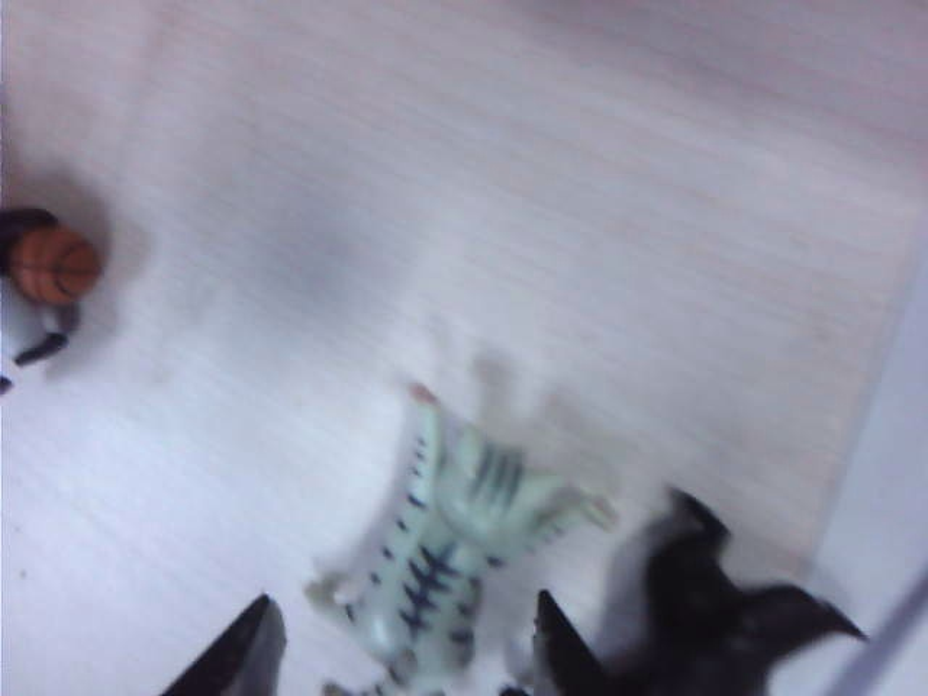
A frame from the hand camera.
For this image, determine the depth of the small whitish-grey striped cat doll. (Unit: inches) No need to be exact.
Answer:
5
